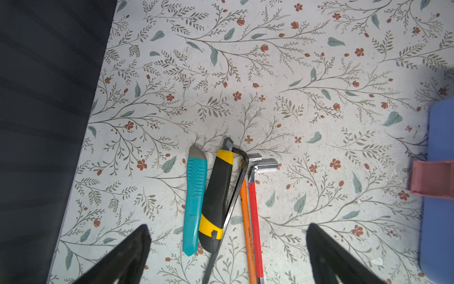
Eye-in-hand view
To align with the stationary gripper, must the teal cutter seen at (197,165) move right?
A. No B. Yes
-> B
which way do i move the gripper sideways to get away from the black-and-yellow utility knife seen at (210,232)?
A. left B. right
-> B
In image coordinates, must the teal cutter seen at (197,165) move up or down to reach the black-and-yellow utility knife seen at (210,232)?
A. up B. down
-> B
